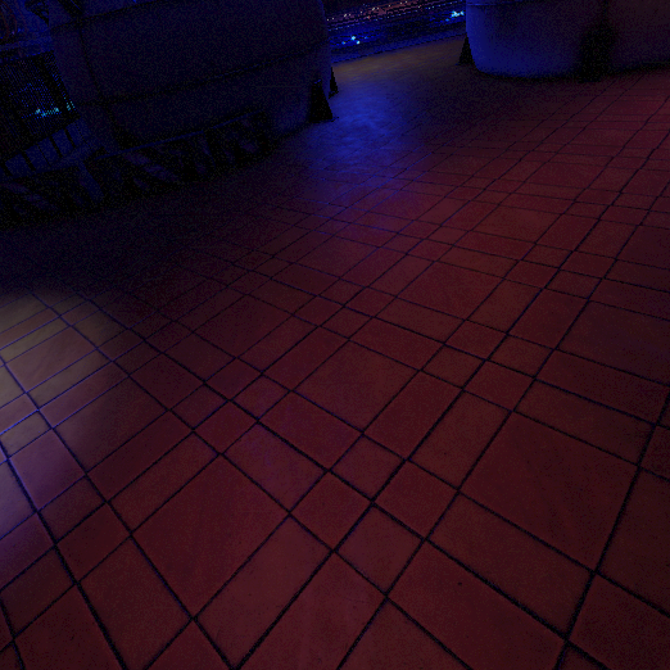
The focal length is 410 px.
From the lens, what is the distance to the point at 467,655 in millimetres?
2227

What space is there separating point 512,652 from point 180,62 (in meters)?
11.5

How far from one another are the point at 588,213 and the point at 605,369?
9.80 feet

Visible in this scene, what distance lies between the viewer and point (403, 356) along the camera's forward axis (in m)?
4.11

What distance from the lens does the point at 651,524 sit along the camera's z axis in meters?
2.61

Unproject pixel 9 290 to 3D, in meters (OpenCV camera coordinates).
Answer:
(-5.46, -0.73, 6.75)

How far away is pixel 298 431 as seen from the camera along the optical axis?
11.8 feet

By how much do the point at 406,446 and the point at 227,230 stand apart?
17.5 ft

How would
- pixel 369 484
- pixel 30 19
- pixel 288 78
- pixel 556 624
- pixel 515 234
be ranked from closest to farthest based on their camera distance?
pixel 556 624
pixel 369 484
pixel 515 234
pixel 288 78
pixel 30 19

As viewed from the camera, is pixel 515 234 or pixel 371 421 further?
pixel 515 234

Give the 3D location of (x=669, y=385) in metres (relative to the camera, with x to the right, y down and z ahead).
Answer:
(2.69, 0.42, 3.38)

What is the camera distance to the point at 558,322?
4.14 m

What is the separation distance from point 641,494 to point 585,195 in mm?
4738

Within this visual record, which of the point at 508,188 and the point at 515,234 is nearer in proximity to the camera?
the point at 515,234

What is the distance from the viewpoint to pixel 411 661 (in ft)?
7.35

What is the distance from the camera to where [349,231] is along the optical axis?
6387 millimetres

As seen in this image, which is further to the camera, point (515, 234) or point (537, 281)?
point (515, 234)

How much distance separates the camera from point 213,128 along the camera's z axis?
944 centimetres

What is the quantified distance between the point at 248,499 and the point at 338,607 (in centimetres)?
104

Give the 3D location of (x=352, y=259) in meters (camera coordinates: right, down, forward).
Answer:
(0.23, -1.02, 5.72)

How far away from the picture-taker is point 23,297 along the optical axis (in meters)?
6.49

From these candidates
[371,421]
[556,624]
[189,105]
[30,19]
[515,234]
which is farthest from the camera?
[30,19]

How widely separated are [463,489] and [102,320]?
505 cm
